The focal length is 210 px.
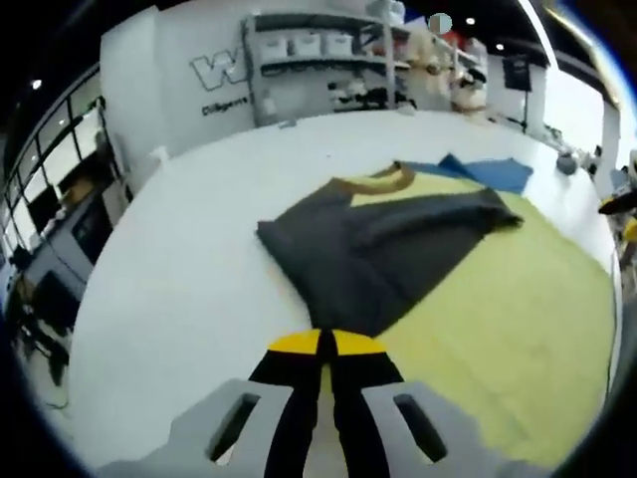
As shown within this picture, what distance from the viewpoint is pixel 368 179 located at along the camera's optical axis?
0.890ft

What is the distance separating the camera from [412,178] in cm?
27.1

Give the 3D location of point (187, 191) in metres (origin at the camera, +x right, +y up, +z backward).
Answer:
(-0.265, 0.093, -0.346)

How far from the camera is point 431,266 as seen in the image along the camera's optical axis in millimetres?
156

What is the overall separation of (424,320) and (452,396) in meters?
0.058

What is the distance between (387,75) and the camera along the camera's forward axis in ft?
6.105

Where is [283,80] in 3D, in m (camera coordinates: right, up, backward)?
(-0.477, 1.882, -1.963)

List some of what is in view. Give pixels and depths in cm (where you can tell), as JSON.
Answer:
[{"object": "dark garment", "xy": [378, 249], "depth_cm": 17.5}, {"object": "template", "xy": [518, 319]}, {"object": "brown collar", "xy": [378, 180], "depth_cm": 27.0}]

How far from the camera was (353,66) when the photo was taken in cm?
217.0

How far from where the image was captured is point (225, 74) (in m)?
1.647

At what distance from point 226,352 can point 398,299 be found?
12.6cm

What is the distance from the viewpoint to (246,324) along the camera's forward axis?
0.452 ft

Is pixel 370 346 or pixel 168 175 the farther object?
pixel 168 175

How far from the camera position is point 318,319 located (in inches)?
5.29

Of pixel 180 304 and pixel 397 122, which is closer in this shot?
pixel 180 304

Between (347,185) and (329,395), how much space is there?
0.755 ft

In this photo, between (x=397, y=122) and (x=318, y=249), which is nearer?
(x=318, y=249)

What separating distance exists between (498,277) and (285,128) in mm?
753
